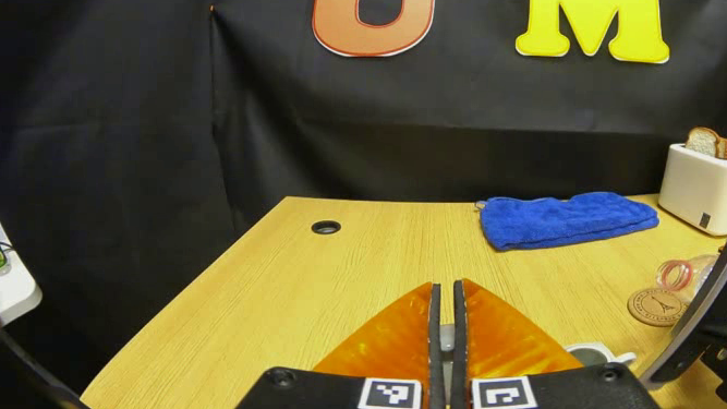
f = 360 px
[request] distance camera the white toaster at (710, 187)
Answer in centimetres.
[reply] Roughly 38.0 cm.
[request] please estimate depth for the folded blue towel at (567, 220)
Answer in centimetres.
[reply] Roughly 52.6 cm.
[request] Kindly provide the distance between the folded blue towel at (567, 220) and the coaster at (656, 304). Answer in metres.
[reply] Roughly 0.250 m.
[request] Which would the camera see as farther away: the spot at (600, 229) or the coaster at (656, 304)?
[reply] The spot at (600, 229).
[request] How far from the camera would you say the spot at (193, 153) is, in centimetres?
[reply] Roughly 74.5 cm.
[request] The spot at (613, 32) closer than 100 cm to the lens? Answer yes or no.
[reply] Yes.
